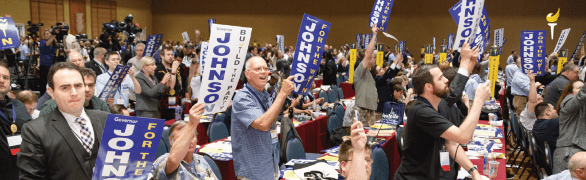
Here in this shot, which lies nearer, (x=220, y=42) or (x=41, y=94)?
(x=220, y=42)

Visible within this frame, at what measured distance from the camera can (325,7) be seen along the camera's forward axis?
2297 centimetres

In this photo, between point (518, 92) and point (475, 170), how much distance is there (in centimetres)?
603

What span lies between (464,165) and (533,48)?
14.5ft

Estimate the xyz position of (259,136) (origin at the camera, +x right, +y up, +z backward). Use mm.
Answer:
(-233, -323, -2736)

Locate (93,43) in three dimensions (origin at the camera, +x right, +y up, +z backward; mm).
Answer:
(-6395, 1486, -12609)

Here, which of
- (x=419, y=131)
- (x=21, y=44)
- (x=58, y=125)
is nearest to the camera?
(x=58, y=125)

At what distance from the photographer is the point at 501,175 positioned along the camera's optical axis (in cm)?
338

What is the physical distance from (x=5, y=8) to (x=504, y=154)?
1901cm

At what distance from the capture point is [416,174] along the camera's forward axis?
8.64 ft

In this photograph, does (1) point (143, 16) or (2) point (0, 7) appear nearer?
(2) point (0, 7)

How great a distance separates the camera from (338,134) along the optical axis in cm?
530

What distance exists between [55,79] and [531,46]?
644 centimetres

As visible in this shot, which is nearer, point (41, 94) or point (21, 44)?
point (41, 94)

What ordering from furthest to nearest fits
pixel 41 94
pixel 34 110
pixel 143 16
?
pixel 143 16
pixel 41 94
pixel 34 110

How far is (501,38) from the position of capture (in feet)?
36.2

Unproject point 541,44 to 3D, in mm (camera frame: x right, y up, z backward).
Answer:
(3899, 710, -6180)

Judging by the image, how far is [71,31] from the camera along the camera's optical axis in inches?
784

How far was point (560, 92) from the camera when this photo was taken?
6125mm

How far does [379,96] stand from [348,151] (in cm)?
406

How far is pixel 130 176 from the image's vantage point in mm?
1818

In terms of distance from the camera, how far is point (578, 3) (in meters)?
18.8

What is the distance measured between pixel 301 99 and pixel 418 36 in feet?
55.8
